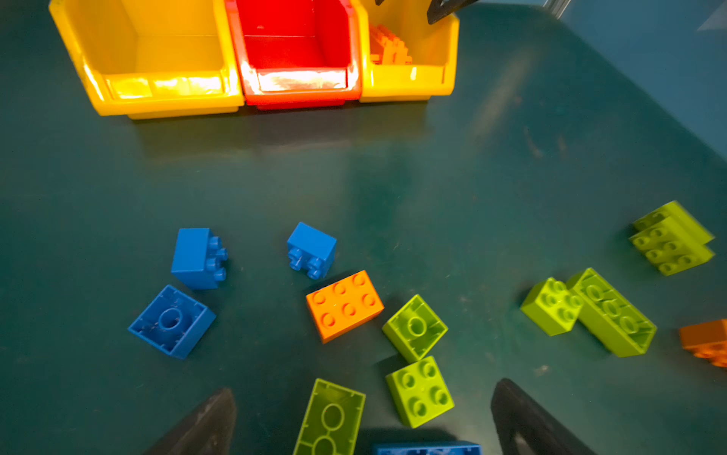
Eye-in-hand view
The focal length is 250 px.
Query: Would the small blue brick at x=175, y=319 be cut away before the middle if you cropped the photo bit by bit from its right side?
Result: No.
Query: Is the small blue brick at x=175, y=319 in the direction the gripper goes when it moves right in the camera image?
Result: No.
